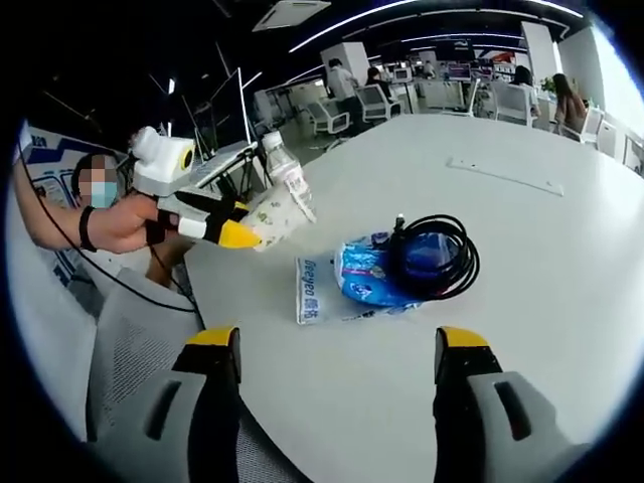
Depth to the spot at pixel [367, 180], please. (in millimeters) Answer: 466
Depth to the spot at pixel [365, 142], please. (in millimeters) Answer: 710
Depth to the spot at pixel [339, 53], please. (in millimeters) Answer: 3564
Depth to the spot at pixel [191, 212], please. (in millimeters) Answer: 193
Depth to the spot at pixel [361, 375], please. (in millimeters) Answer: 170
